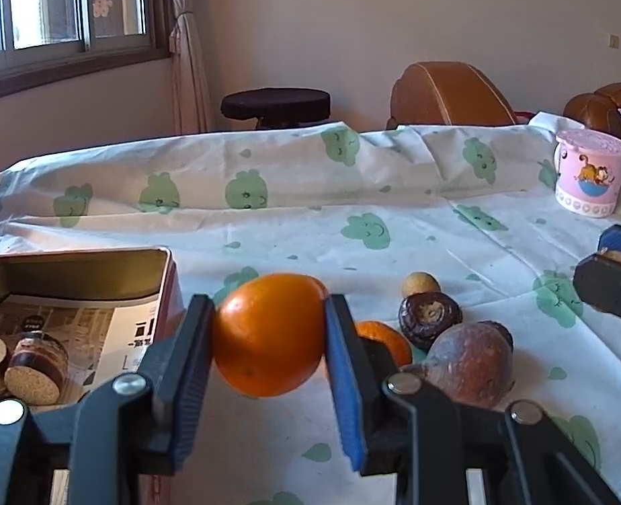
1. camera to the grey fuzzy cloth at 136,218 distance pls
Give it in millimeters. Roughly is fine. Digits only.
Grey fuzzy cloth not found
2. camera to the brownish fruit at 470,361 distance pls
Give it in millimeters. Roughly is fine. Digits only.
177
3. Does this frame include the pink cartoon cup? Reply YES or NO.
YES
4. Locate a small tan fruit with one point.
419,284
5. Can the camera see the dark round fruit right now? Reply YES or NO.
YES
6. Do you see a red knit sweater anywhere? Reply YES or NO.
NO
